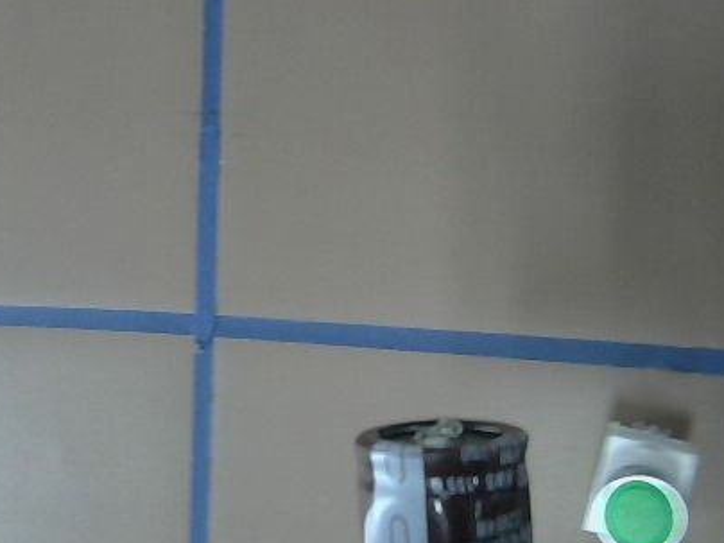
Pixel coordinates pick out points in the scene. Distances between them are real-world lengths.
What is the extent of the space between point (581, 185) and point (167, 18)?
0.194 meters

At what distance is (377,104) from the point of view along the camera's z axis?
0.344 metres

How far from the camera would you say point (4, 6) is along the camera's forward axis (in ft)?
1.315

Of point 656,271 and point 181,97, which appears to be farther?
point 181,97

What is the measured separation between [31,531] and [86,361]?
92 mm

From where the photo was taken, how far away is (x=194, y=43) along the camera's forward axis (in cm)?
37.0

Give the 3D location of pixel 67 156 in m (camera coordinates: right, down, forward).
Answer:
(-0.136, -0.053, 0.392)

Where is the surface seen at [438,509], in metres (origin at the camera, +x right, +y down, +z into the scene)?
(0.012, 0.038, 0.129)

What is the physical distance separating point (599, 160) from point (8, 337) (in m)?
0.285

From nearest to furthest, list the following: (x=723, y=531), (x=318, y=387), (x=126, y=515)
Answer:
(x=723, y=531)
(x=318, y=387)
(x=126, y=515)

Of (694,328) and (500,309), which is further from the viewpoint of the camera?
(500,309)

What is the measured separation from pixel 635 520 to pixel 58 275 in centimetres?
27.8

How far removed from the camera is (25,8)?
397 millimetres

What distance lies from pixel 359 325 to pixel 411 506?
8.56 inches

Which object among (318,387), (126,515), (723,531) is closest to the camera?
(723,531)

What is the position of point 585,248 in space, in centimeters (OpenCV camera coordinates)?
(8.6, -0.9, 31.8)

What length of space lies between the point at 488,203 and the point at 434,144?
3.3 centimetres

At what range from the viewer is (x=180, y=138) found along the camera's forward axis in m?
0.373

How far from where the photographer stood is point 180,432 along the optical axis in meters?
0.375

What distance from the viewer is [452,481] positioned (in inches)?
5.08

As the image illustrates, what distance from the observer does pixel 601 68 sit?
31.6cm

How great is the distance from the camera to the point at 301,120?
355 mm

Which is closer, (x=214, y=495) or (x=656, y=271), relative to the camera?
(x=656, y=271)
